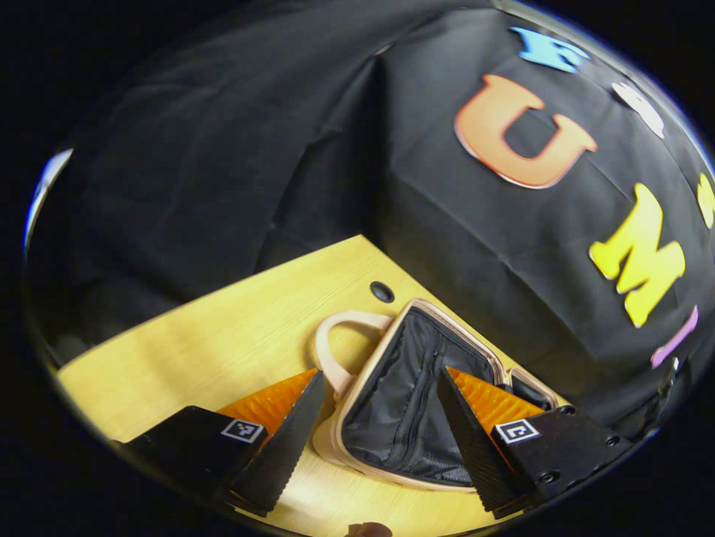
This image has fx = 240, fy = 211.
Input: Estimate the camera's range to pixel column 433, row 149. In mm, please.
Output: ~414mm
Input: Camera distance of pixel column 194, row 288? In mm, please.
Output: ~561mm
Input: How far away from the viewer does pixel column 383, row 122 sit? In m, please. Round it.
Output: ~0.42m
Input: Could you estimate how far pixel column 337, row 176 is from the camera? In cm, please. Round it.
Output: ~51cm
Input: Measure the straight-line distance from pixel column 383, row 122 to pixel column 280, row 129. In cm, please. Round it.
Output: ~23cm
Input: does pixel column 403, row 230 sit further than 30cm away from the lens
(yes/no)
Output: yes
